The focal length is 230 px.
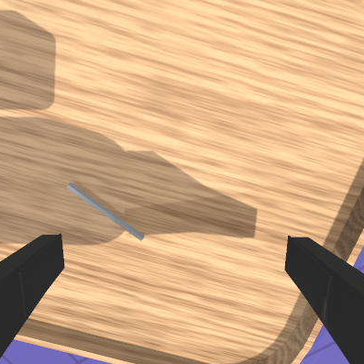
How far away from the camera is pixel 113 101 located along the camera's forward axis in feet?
0.339

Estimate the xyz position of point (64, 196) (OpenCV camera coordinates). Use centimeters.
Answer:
(-6.2, 0.7, 11.6)

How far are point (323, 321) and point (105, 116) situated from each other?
0.117 meters

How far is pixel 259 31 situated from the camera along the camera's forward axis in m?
0.097

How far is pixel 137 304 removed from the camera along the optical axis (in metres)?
0.135

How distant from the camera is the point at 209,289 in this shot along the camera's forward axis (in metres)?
0.133

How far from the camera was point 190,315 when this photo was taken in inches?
5.43

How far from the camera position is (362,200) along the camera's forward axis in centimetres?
11.7

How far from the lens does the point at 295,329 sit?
0.461 ft

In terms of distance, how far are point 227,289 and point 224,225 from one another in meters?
0.039

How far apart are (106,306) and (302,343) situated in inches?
4.37

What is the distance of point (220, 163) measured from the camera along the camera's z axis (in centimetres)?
11.3

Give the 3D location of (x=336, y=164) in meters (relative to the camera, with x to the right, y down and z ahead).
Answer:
(0.076, -0.009, 0.114)

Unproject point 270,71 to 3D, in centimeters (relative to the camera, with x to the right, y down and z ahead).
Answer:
(4.0, -5.1, 10.1)

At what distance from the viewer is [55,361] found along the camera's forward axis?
15.0cm

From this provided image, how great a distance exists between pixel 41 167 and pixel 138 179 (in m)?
0.050
